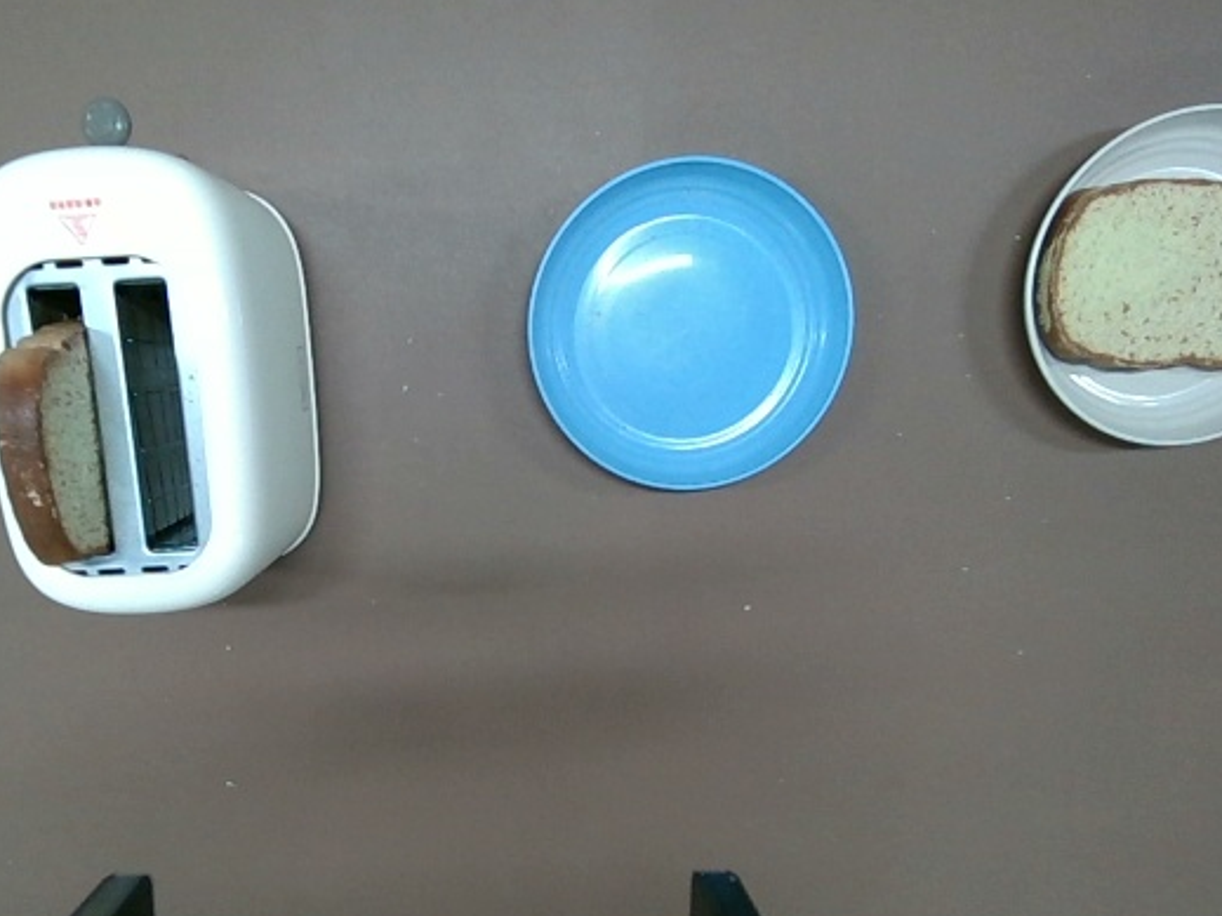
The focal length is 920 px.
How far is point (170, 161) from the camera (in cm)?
41.5
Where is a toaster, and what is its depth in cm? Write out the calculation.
Pixel: (123, 241)
Edges: (131, 147), (131, 611)
Size in the image = 611 − 147 = 464 px
Real size ≈ 21.6 cm
Distance = focal length × real size / size in the image = 920 × 21.6 / 464 = 42.8 cm
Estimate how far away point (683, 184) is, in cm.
54.3
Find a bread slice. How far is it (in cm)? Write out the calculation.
Pixel: (43, 382)
Edges: (34, 336), (64, 562)
Size in the image = √((64 − 34)² + (562 − 336)²) = 228 px
Real size ≈ 10.0 cm
Distance = focal length × real size / size in the image = 920 × 10.0 / 228 = 40.4 cm
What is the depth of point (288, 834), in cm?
65.1
